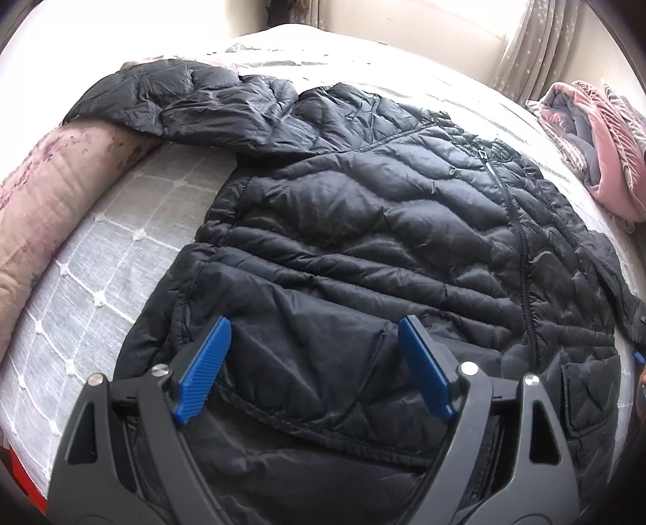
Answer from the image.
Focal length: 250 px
Is the bed seen at x=101, y=258 farther from the camera than the spot at x=282, y=392, or is it the other way around?
The bed seen at x=101, y=258.
How far away from the viewer does the spot at x=238, y=228 sit? A rough figure will do.
18 centimetres.
The spot at x=141, y=114 — depth? A rough figure will do.
21 centimetres.
depth from camera for the spot at x=294, y=271
A rough figure will do.
17 centimetres.
Looking at this photo, is the spot at x=254, y=302 farther from the camera than the spot at x=407, y=129?
Nope.
How far back from the lens is the spot at x=273, y=259? A rough figure will do.
17 centimetres.
How distant is the bed seen at x=101, y=258 from the spot at x=407, y=129? A rough figure will do.
39 centimetres.
